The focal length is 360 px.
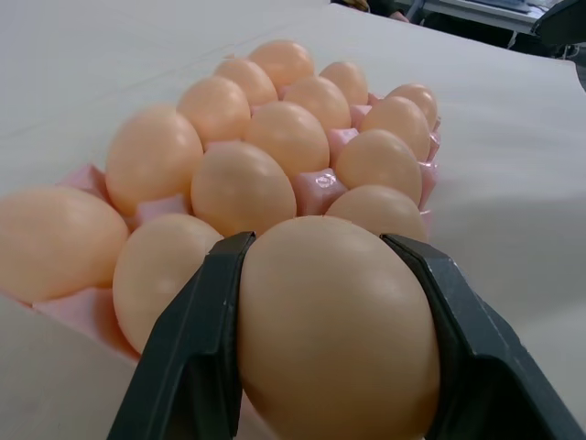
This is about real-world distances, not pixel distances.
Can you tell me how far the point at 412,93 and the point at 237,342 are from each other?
203mm

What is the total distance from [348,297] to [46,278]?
87 millimetres

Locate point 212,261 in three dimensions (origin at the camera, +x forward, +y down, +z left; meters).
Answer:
(0.075, 0.008, 0.017)

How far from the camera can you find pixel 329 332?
0.062 meters

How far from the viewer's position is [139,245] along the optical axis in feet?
0.342

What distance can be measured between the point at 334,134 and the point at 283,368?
14.1 centimetres

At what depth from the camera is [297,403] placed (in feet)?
0.201

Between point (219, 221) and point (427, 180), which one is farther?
point (427, 180)

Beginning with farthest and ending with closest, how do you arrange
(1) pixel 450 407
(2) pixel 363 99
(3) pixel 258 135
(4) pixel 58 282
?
(2) pixel 363 99 → (3) pixel 258 135 → (4) pixel 58 282 → (1) pixel 450 407

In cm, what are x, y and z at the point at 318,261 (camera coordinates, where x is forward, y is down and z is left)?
(6.9, 0.8, -0.5)

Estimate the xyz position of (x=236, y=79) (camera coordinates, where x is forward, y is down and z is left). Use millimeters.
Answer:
(197, -78, 31)

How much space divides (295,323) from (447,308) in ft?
0.089

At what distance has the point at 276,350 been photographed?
0.063m

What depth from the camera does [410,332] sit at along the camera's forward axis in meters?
0.063

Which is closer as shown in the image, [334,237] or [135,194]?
[334,237]

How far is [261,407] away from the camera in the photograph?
0.215ft

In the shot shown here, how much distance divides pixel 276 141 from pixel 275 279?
0.309 ft

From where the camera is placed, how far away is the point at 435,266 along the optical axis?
7.3cm

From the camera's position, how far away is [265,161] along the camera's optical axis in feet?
0.444

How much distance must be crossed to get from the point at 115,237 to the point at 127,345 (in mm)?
36

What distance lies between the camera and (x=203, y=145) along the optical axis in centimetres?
15.8

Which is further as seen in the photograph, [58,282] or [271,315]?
[58,282]

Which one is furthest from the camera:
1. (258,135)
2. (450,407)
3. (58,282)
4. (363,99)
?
(363,99)
